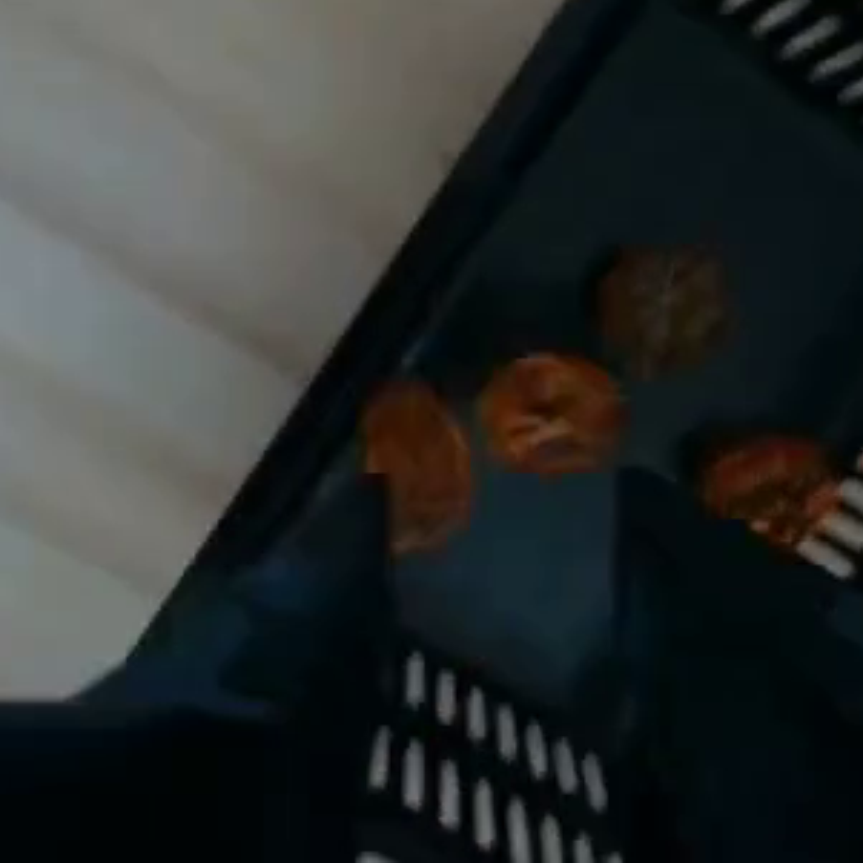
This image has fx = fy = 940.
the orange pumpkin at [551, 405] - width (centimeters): 3
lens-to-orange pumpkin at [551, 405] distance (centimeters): 17
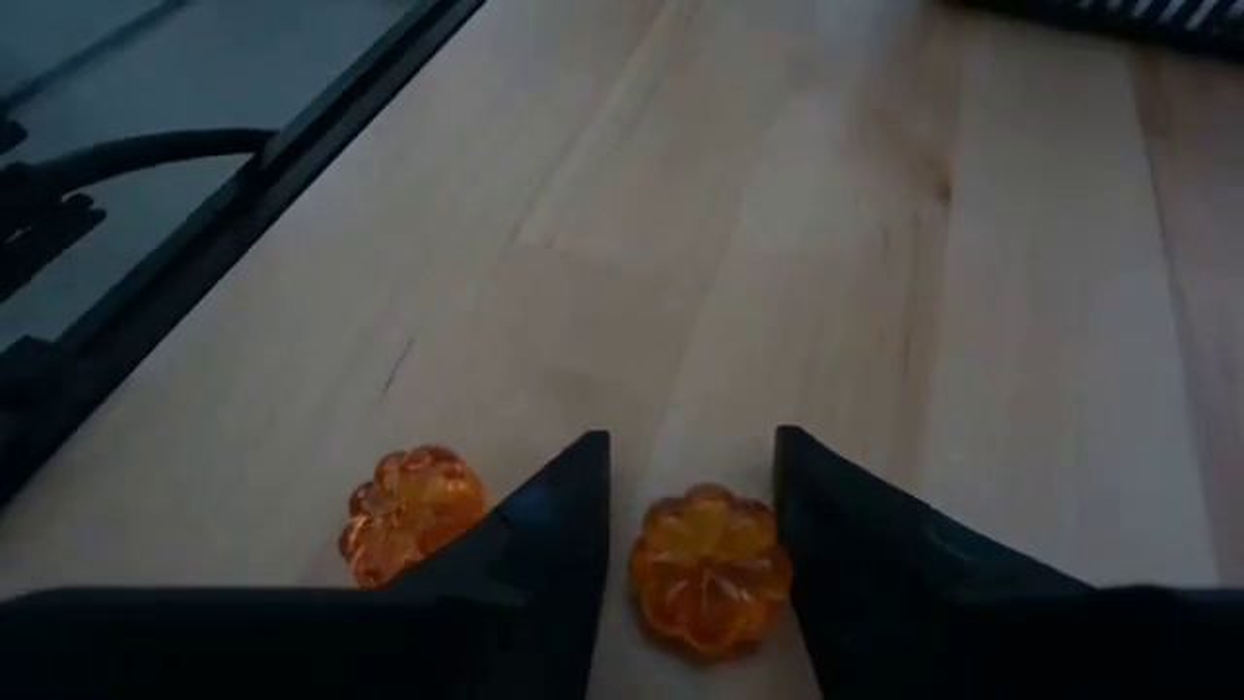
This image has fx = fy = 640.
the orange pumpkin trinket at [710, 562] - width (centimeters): 2
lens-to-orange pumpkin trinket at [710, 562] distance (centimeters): 9
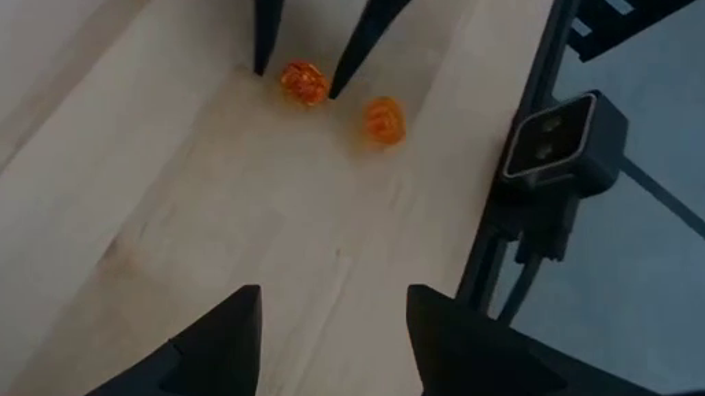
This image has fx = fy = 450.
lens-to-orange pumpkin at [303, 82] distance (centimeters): 21
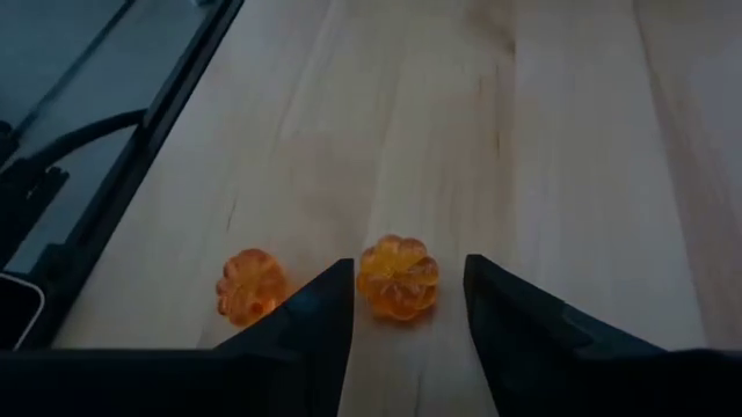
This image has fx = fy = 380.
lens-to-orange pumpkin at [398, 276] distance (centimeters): 10
